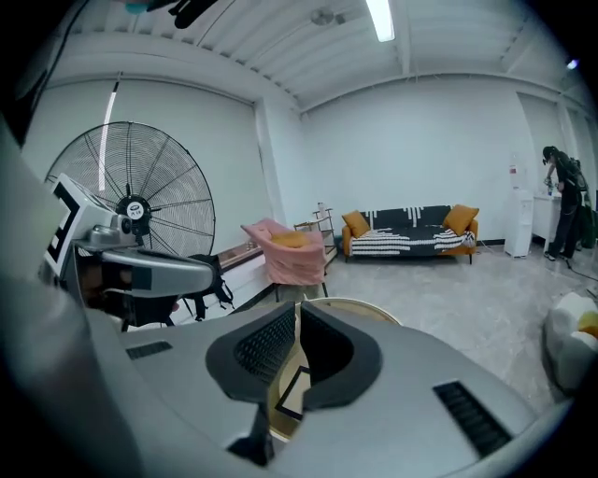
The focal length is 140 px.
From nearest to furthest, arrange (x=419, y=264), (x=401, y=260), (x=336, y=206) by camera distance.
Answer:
(x=419, y=264) < (x=401, y=260) < (x=336, y=206)

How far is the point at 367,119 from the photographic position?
5.597 feet

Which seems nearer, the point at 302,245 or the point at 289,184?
the point at 302,245

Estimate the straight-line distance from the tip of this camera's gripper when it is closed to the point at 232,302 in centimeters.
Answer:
139.0

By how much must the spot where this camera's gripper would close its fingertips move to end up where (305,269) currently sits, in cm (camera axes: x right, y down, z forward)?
(5.3, 21.8, 104.5)

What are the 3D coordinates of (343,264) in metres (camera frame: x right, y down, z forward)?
(0.619, 0.394, 1.921)

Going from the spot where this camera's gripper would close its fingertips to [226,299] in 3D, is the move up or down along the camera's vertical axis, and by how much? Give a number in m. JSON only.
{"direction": "down", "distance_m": 0.491}

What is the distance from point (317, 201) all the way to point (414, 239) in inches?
65.23

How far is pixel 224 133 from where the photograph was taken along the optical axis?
130.6 cm

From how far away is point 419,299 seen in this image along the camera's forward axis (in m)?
0.965

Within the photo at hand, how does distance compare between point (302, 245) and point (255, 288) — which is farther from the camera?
point (255, 288)

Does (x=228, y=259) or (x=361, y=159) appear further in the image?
(x=361, y=159)

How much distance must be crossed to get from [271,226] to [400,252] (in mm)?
1548

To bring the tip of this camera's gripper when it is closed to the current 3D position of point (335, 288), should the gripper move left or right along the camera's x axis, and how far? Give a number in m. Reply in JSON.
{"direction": "right", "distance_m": 0.401}

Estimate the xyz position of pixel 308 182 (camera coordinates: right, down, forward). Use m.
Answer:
(0.157, -0.926, 2.302)

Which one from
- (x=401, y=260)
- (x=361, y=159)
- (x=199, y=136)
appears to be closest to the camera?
(x=199, y=136)

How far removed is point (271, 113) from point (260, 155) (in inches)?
26.55

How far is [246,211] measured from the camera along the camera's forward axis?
5.181 ft

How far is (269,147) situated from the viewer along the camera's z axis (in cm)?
165.8

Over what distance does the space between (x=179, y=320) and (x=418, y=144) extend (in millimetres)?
3335

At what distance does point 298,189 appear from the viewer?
6.783 feet

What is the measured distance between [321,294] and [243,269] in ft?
2.913

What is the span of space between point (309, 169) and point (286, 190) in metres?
0.820

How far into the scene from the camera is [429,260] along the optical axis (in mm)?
1422

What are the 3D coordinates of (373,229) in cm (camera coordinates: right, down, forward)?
(115.4, -12.0, 205.9)

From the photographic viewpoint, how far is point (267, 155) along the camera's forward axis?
1.701m

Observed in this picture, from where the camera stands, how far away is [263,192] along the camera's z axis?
1787mm
